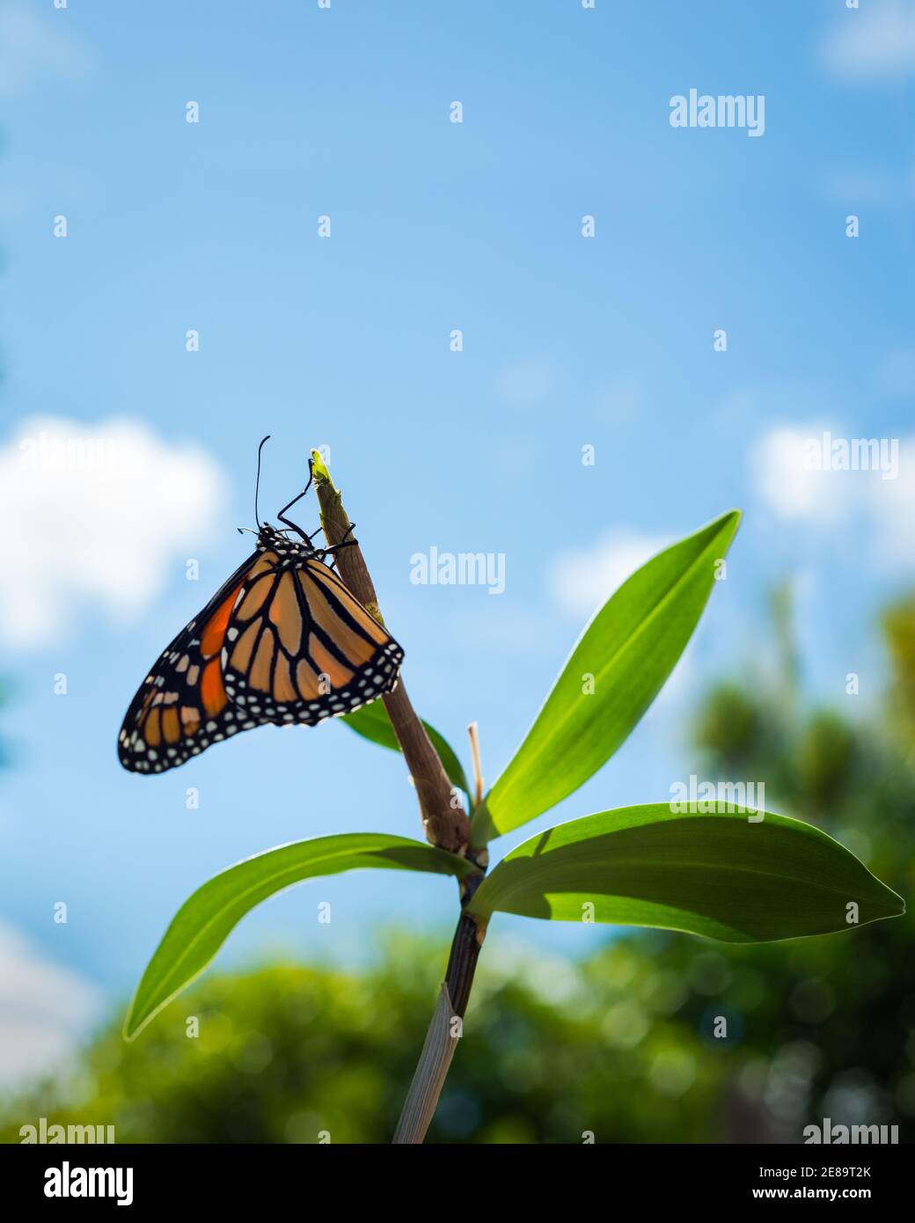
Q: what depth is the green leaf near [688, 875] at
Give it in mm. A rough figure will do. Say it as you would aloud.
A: Three hundred thirty-eight millimetres.
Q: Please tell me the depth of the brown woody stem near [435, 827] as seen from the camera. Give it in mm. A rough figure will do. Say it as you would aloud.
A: Three hundred forty-one millimetres.
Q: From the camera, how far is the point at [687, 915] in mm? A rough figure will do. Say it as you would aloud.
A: Three hundred forty-six millimetres.
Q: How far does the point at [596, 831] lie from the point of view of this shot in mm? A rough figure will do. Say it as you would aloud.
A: Three hundred forty-three millimetres.
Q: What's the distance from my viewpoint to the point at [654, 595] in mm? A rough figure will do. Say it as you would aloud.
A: Three hundred seventy-six millimetres.
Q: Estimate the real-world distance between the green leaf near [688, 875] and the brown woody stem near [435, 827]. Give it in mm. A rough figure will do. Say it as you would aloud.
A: Fifty-seven millimetres.
